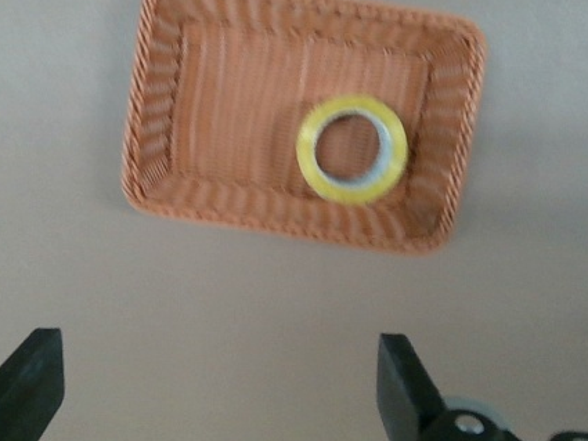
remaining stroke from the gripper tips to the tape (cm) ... 40.1
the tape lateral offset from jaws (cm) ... right by 13.2
